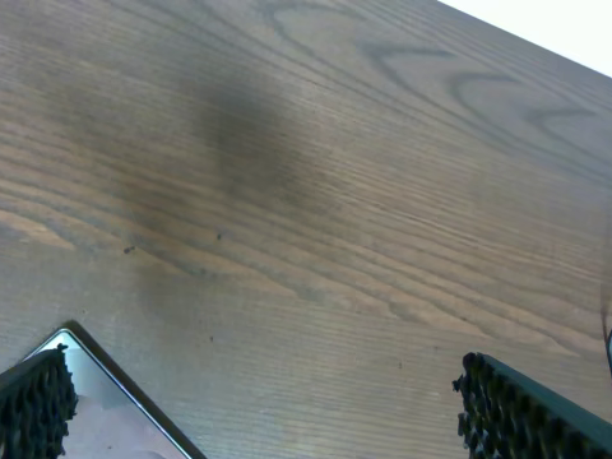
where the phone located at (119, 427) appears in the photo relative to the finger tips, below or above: below
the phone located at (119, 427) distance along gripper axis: 10.7 centimetres
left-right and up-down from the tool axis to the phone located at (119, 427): 9.9 centimetres left, 15.3 centimetres down
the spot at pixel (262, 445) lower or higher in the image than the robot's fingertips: lower
